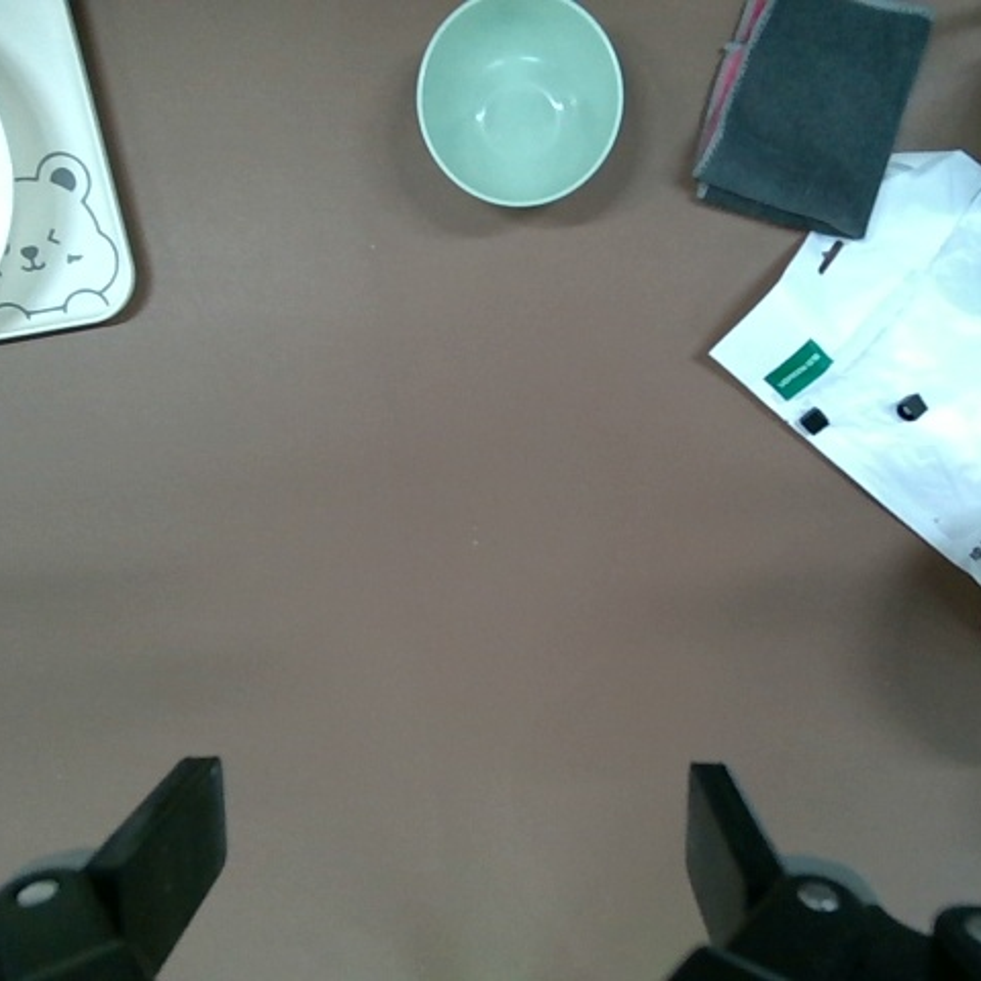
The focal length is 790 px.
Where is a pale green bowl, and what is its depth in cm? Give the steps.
Position in the image: (522, 86)
Opposite edges: (417, 103), (622, 103)
Apparent size = 622 − 417 = 205 px
Physical size ≈ 12.2 cm
Distance = focal length × physical size ÷ apparent size = 790 × 12.2 ÷ 205 = 47.0 cm
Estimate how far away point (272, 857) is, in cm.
61.8
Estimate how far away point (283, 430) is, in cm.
55.0
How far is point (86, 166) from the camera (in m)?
0.51
